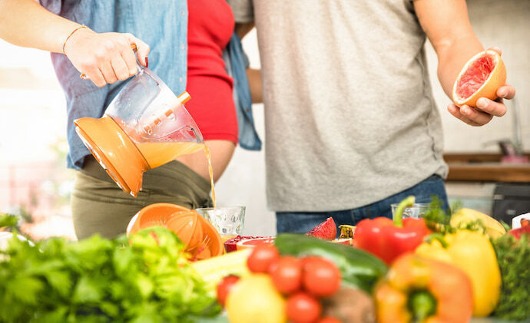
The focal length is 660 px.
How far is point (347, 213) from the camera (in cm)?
145.8
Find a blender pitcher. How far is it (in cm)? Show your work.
Pixel: (140, 131)
Edge pixels: (98, 160), (189, 96)
Apparent size = sqrt((189 - 98)**2 + (160 - 96)**2) = 111 px
True size ~ 17.1 cm
Distance from the camera = focal length * true size / apparent size = 660 * 17.1 / 111 = 101.7 cm
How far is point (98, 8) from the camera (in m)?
1.18
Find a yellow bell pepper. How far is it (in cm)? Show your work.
Pixel: (471, 263)
Edge pixels: (440, 234), (498, 301)
Apparent size = sqrt((498 - 440)**2 + (301 - 234)**2) = 89 px
True size ~ 9.5 cm
Distance from the camera = focal length * true size / apparent size = 660 * 9.5 / 89 = 70.4 cm
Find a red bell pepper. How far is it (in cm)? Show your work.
Pixel: (391, 234)
Edge pixels: (357, 243), (425, 225)
Apparent size = sqrt((425 - 357)**2 + (243 - 225)**2) = 70 px
True size ~ 8.2 cm
Distance from the camera = focal length * true size / apparent size = 660 * 8.2 / 70 = 77.3 cm
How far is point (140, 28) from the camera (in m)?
1.24
